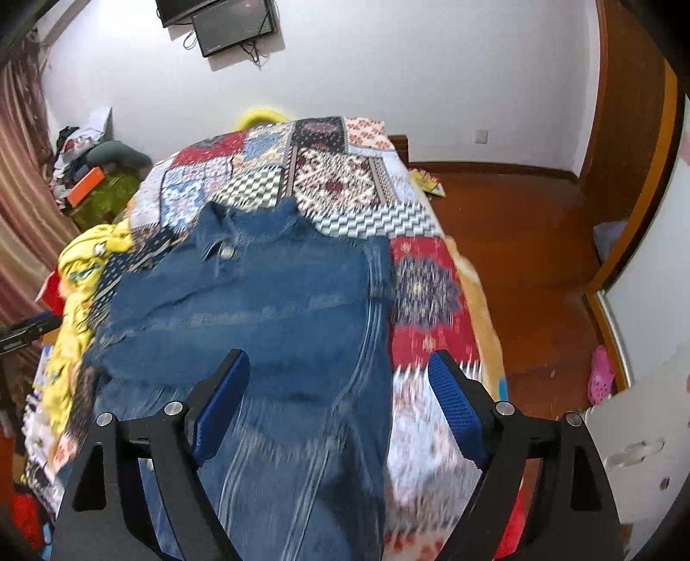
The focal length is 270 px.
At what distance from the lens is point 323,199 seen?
50.9cm

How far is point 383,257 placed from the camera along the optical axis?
12.71 inches

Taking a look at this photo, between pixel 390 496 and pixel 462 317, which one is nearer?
pixel 390 496

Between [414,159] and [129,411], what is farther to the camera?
[414,159]

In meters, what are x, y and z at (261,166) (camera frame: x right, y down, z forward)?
(-0.170, -0.270, 0.540)

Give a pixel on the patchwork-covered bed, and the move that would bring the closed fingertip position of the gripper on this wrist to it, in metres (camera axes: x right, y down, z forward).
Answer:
(345,181), offset (0.017, -0.262, 0.414)

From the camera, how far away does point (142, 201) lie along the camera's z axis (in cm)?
58.4

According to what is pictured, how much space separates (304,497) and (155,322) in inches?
12.86

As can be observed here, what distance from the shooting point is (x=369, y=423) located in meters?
0.218

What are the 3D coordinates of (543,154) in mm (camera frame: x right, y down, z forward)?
(1391, -893, 1228)

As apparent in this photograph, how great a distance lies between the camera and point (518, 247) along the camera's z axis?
3.349 feet

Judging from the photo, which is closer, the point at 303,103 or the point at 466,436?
the point at 466,436

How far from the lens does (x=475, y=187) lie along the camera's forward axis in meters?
1.320

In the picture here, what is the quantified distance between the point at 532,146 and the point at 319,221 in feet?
5.551

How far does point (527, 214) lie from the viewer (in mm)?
1142

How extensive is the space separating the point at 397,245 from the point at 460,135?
1.360 m

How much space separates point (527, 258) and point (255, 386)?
1206 millimetres

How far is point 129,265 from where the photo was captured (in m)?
0.508
